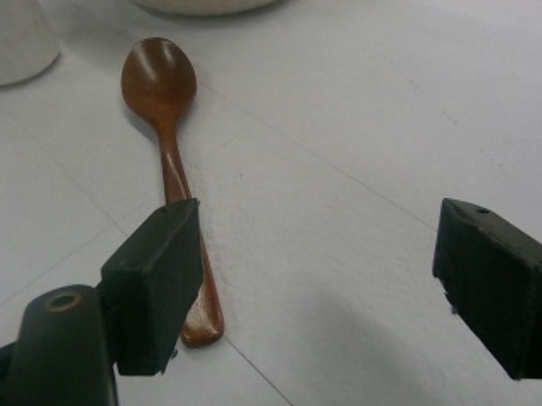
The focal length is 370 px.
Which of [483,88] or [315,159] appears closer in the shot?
[315,159]

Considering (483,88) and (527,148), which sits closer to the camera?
(527,148)

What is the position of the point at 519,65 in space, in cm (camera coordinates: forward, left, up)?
(23.0, -16.1, 8.9)

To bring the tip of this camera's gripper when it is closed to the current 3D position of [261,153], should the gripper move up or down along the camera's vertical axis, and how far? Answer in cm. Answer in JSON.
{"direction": "up", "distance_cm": 3.2}

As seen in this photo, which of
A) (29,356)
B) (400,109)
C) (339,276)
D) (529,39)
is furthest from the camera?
(529,39)

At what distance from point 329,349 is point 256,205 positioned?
0.071 metres

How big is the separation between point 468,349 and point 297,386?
0.064m

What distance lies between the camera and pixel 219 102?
216 mm

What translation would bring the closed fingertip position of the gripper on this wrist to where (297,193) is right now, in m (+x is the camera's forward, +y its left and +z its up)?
(0.063, 0.001, 0.011)

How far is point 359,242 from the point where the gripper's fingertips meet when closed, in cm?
5.4

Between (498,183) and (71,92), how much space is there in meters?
0.244

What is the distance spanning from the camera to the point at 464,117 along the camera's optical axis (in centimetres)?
20.3

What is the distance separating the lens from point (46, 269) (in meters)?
0.157

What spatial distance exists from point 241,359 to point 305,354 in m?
0.023

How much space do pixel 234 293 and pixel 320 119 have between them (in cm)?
10.9

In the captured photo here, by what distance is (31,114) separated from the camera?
0.216 meters

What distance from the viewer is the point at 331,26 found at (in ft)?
0.859

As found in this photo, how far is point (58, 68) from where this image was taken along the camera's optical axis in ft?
0.791

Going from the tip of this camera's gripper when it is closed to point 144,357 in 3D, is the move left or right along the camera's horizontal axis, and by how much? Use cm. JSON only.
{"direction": "left", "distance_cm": 3.7}

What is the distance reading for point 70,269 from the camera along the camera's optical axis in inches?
6.16

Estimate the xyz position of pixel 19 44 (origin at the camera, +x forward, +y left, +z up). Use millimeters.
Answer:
(216, 144, 91)

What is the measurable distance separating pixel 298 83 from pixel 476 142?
0.106m

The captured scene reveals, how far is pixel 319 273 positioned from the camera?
151 mm

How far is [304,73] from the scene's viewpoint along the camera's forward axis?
0.754 ft

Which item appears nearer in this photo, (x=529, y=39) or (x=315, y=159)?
(x=315, y=159)

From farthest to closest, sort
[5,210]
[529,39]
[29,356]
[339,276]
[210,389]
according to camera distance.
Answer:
[529,39] → [5,210] → [339,276] → [210,389] → [29,356]

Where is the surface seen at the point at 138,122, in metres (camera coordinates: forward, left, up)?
(0.208, 0.074, 0.045)
